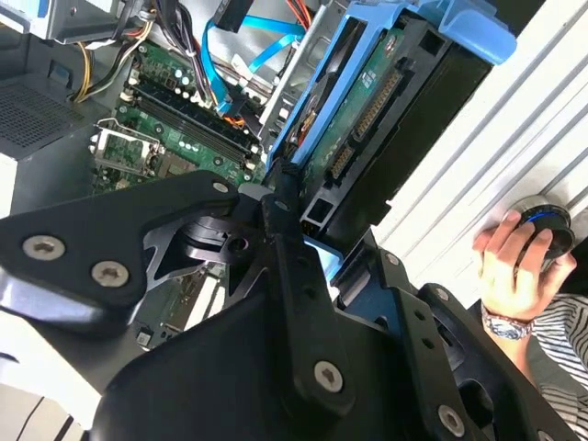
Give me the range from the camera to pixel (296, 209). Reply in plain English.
Its depth is about 120 mm.
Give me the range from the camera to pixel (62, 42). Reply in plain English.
Its depth is about 247 mm.
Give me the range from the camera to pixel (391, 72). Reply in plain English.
Its depth is about 98 mm.
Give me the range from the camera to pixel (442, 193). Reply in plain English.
Its depth is about 447 mm.
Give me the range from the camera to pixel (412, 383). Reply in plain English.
Its depth is about 73 mm.
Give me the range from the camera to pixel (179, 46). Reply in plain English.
Its depth is about 317 mm.
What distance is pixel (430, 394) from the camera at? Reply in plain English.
I'd estimate 70 mm.
